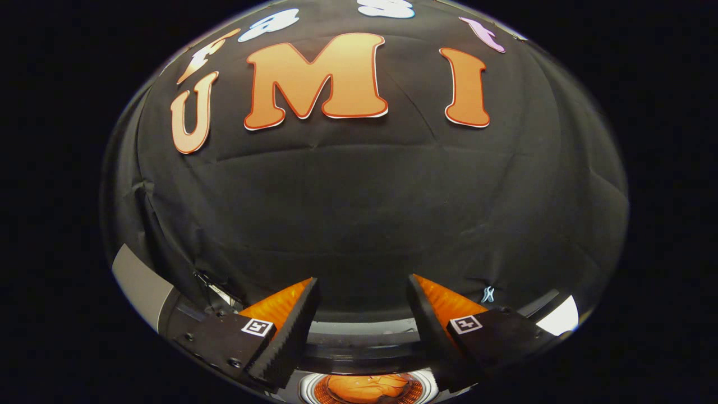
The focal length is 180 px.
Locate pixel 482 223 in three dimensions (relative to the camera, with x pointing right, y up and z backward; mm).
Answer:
(424, -55, -550)

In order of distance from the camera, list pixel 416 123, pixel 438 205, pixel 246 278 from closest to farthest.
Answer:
pixel 416 123
pixel 438 205
pixel 246 278

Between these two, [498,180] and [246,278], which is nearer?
[498,180]

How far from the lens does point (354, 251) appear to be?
58.0 centimetres

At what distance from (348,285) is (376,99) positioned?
2.343ft

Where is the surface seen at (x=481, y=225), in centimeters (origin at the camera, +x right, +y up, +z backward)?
(42.0, -6.4, -55.4)

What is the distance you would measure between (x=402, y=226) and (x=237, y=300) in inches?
37.50

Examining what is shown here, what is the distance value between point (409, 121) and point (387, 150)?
0.105 meters

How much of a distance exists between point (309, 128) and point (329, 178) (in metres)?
0.160

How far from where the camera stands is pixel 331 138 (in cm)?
42.1

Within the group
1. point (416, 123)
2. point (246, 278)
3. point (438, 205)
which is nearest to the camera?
point (416, 123)

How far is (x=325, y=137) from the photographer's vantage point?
16.52 inches

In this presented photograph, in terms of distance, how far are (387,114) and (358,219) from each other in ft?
1.093

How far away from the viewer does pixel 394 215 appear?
521mm

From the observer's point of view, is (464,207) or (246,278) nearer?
(464,207)

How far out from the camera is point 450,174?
1.525ft

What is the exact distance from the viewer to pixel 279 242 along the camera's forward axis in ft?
1.863

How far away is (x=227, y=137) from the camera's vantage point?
1.326ft

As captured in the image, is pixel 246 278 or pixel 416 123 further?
pixel 246 278

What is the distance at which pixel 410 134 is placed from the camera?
0.415 meters

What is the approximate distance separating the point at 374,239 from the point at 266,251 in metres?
0.394

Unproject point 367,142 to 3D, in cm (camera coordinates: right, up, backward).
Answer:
(1.1, 19.0, -42.6)

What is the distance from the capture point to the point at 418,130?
1.339 ft
